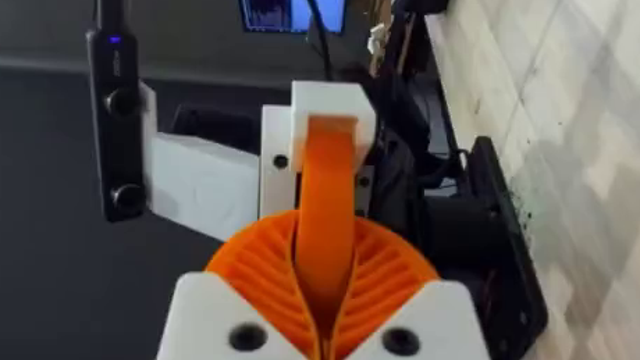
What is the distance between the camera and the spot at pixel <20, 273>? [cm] 251.8 cm
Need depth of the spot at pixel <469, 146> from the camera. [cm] 54.9 cm
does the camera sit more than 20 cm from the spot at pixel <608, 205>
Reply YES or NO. YES
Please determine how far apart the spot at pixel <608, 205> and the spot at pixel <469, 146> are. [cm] 25.6 cm
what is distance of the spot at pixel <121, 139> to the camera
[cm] 32.3 cm
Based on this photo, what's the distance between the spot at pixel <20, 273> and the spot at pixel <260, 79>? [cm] 218.1 cm
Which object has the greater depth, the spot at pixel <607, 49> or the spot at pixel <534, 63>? the spot at pixel <534, 63>
